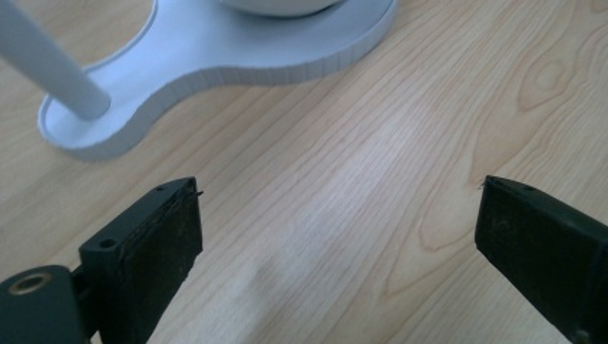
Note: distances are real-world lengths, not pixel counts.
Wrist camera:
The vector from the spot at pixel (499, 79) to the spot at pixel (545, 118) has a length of 1.3 inches.
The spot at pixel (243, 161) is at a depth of 6.6 inches.
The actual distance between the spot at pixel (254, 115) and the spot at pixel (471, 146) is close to 4.7 inches.
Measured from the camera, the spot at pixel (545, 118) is 6.6 inches away.
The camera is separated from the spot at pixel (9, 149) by 7.1 inches.
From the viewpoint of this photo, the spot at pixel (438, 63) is 7.4 inches away.
